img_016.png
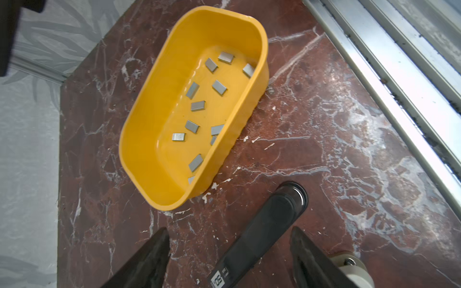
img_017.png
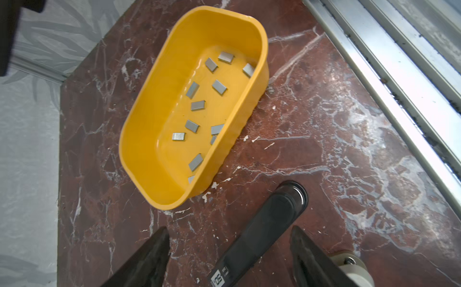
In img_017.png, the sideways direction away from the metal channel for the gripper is left.
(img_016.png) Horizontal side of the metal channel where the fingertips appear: left
